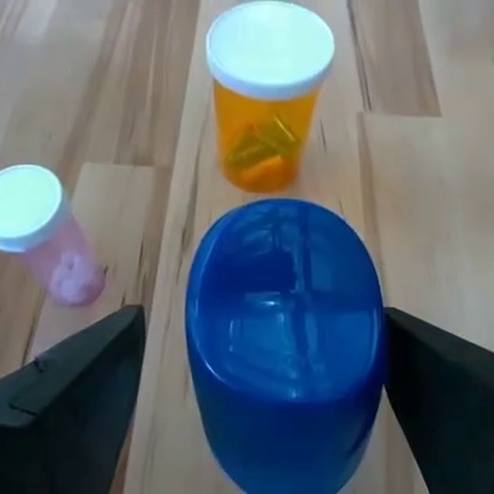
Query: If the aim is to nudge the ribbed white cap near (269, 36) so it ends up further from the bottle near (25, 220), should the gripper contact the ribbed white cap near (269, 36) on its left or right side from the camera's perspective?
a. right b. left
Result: b.
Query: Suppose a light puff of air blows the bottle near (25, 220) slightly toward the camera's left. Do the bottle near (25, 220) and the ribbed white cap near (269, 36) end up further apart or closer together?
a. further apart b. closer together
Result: a.
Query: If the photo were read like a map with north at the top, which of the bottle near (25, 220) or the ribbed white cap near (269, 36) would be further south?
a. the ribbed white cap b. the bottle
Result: b.
